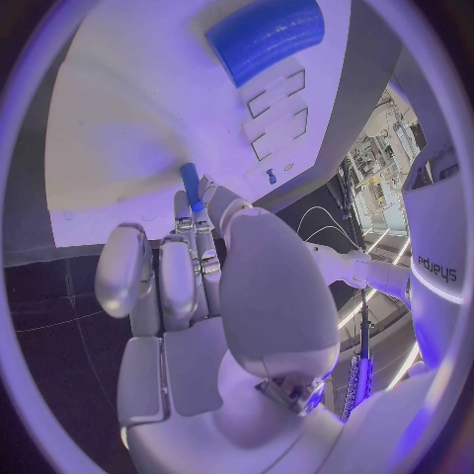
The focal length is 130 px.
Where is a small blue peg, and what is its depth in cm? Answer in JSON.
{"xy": [190, 187], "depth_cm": 12.6}
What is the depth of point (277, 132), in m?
0.123
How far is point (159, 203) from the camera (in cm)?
17.7
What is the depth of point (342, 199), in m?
0.633
